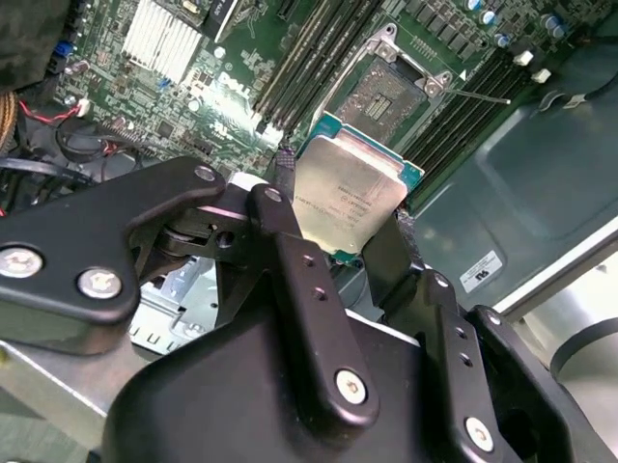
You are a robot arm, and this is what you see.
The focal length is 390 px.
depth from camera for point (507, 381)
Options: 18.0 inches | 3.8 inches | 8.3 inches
3.8 inches

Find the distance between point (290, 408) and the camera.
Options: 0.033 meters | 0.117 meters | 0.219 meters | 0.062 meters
0.062 meters

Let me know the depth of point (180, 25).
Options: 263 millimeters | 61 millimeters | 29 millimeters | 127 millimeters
263 millimeters

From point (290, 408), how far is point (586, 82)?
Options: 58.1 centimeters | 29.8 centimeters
29.8 centimeters

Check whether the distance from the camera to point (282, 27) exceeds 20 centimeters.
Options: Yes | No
Yes

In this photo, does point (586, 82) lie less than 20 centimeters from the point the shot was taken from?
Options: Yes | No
No

